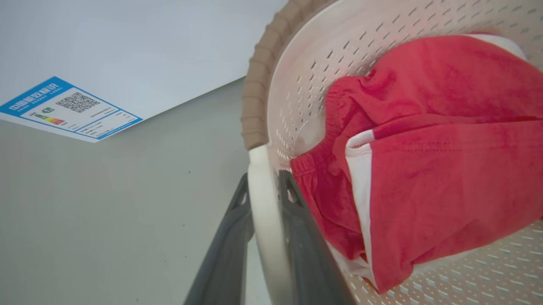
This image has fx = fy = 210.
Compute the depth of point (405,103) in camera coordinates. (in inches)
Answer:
6 in.
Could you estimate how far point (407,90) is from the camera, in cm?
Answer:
15 cm.
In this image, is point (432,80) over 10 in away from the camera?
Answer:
No.
